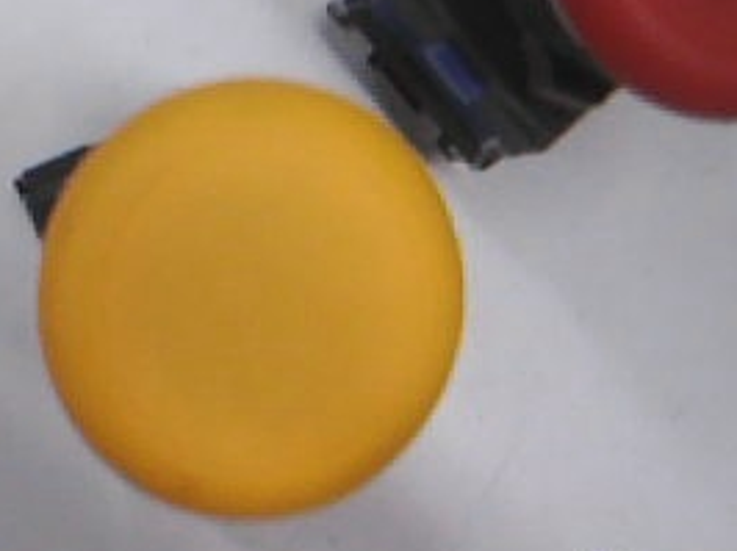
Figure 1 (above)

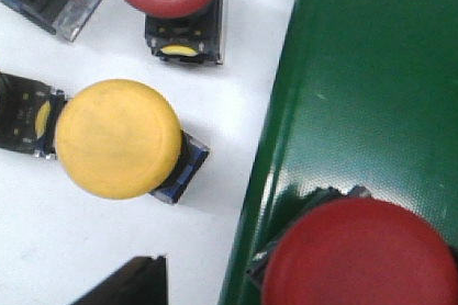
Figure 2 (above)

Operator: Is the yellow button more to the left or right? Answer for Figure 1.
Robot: left
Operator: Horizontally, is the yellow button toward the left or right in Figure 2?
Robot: left
